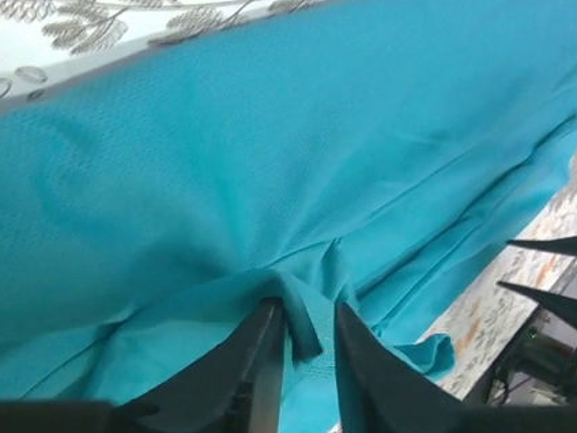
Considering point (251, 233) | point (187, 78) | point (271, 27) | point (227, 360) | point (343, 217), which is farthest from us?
point (343, 217)

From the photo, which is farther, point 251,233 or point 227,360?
point 251,233

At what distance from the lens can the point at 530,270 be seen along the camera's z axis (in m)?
0.603

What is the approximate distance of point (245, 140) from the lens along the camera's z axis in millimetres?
173

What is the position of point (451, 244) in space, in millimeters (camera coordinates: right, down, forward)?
(104, 18, 336)

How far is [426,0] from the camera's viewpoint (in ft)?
0.752

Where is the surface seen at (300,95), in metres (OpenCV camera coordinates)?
(0.004, -0.041, 0.186)

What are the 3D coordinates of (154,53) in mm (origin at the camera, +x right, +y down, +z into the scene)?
(-35, -43, 145)

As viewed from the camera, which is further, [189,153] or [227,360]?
[189,153]

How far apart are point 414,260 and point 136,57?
217 millimetres

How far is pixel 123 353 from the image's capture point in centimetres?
15.9

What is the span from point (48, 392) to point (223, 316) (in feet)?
0.178

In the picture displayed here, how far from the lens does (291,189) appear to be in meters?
0.200

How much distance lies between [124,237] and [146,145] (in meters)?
0.026

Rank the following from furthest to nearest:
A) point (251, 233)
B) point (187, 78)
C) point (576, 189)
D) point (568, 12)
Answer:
point (576, 189) > point (568, 12) > point (251, 233) > point (187, 78)

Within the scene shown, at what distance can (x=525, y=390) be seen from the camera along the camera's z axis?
734 millimetres

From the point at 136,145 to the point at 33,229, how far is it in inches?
1.27

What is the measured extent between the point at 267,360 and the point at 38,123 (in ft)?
0.231

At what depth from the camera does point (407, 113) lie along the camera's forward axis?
0.250 meters

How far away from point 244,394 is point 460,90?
0.242m

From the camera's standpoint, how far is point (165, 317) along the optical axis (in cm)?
16.0

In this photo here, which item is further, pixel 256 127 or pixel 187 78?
pixel 256 127

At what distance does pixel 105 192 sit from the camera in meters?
0.136
